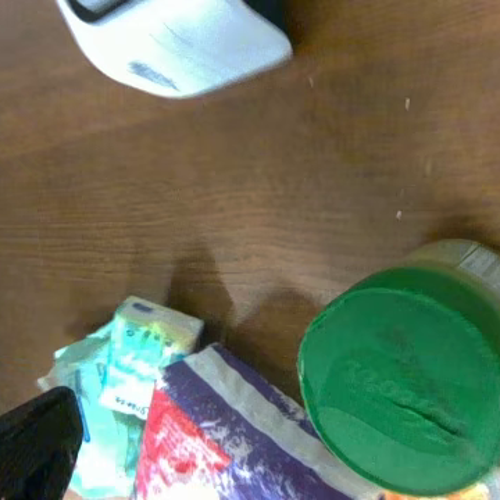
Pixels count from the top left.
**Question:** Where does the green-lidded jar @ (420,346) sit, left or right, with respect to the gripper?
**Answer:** Right

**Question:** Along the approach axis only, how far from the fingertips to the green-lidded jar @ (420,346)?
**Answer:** About 29 mm

